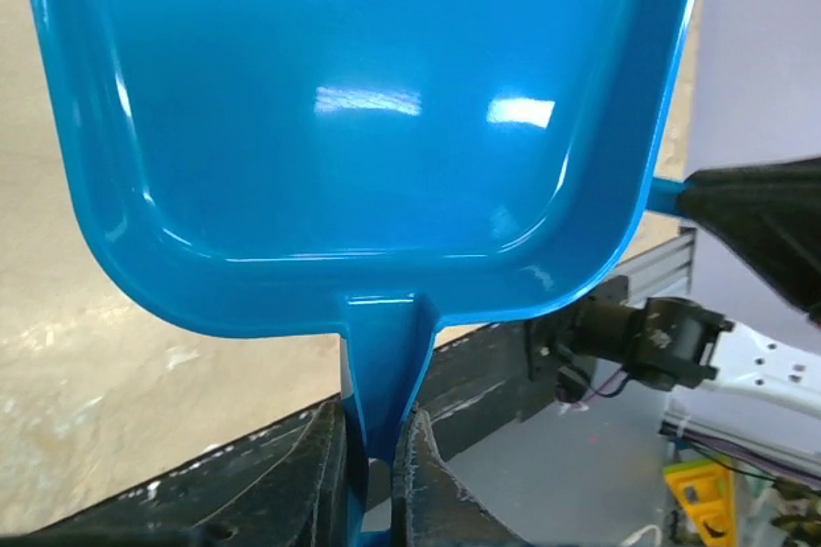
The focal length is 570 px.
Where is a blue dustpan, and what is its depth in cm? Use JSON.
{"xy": [360, 165], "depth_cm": 12.7}
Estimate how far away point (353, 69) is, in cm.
11.9
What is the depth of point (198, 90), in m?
0.113
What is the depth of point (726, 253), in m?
0.787
